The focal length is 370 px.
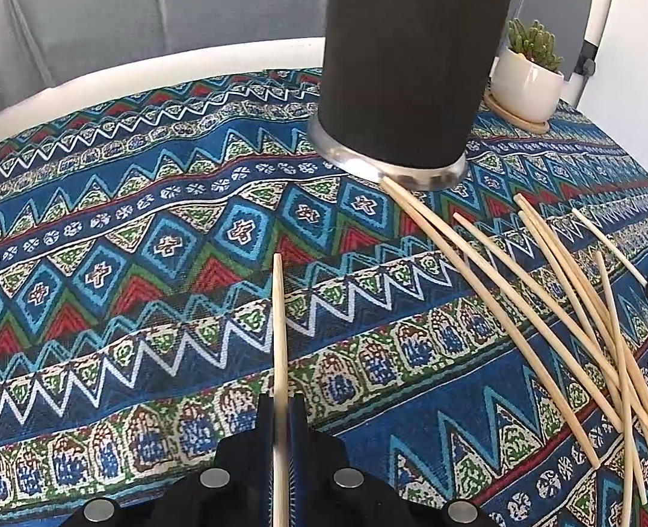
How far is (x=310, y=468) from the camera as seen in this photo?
3.11 inches

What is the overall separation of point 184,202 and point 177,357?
0.095m

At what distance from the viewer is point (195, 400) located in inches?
4.84

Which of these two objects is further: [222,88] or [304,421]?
[222,88]

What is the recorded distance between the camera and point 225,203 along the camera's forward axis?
19.5cm

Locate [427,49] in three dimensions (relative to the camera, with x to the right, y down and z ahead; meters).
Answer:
(0.057, -0.113, 0.167)

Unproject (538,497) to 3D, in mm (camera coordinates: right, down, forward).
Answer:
(92, 89, 110)

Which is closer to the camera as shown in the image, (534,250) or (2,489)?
(2,489)

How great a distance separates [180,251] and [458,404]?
143 millimetres

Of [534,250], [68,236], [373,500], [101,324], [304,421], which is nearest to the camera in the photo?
[373,500]

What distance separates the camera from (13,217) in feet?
0.581

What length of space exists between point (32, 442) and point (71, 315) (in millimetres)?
61

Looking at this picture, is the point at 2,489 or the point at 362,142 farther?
the point at 362,142

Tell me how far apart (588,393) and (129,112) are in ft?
1.219

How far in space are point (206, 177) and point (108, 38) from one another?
0.290 meters

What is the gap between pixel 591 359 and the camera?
160 millimetres

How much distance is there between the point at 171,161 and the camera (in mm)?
218

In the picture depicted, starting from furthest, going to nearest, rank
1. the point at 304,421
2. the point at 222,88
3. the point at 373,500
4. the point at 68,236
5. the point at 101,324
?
the point at 222,88, the point at 68,236, the point at 101,324, the point at 304,421, the point at 373,500

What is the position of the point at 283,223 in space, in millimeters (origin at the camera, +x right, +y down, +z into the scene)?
(-20, -20, 187)

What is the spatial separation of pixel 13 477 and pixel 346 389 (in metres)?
0.139

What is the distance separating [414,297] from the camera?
168 mm

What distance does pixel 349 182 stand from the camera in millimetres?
221

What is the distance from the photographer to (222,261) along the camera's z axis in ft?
0.551
